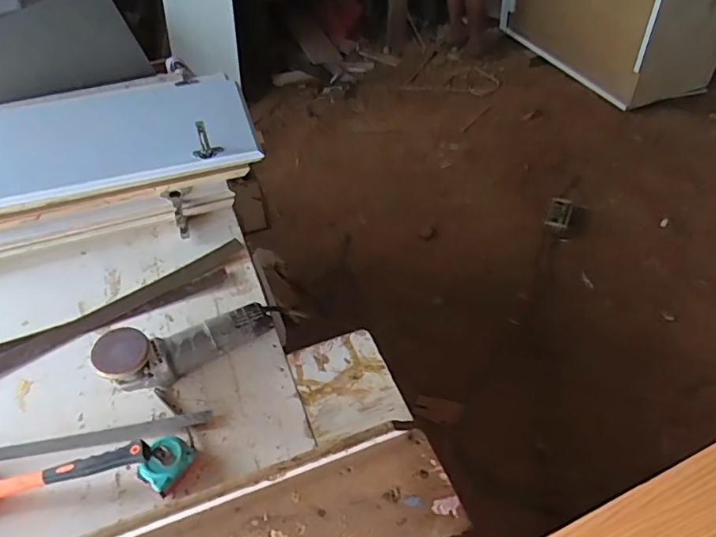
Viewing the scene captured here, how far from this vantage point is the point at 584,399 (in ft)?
5.58

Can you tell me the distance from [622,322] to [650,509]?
5.157 feet

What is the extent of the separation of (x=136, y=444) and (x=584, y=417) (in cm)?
142.8

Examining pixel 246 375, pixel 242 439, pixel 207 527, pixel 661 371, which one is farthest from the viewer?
pixel 661 371

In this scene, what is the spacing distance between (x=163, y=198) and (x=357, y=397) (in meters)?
0.63

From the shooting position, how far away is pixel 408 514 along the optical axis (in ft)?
2.15

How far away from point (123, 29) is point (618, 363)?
6.494 feet

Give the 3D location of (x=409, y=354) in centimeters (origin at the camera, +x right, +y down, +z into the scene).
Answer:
(18.3, 30.4, 181.3)

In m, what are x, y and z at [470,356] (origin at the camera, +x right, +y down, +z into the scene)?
(0.398, 0.309, 1.809)

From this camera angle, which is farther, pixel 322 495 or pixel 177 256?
pixel 177 256

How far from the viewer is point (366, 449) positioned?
71.4cm

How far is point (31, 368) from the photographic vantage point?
34.00 inches

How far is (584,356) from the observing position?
181.3 cm

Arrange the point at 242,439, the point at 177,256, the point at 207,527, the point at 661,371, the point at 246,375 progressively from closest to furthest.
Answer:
the point at 207,527 → the point at 242,439 → the point at 246,375 → the point at 177,256 → the point at 661,371

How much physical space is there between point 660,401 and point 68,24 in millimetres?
2219

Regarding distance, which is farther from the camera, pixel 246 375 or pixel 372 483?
pixel 246 375

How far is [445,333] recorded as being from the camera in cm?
185.8

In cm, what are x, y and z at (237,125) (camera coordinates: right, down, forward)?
(-29.1, -34.4, 124.0)

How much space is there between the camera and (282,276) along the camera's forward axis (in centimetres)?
227.1

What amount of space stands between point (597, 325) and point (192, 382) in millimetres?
1569

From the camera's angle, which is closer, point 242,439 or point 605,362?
point 242,439

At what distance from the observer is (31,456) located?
75.4 centimetres

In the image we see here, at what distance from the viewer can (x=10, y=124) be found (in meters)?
1.28
